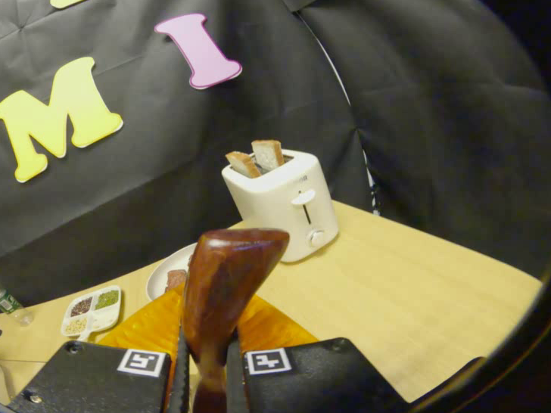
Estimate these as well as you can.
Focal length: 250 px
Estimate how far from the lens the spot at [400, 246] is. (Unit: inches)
13.5
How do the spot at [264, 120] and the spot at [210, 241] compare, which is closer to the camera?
spot at [210, 241]
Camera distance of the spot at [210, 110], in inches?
23.7
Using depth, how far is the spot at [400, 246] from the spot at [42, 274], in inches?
34.3
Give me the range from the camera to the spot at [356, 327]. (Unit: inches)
9.7
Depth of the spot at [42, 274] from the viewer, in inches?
17.2
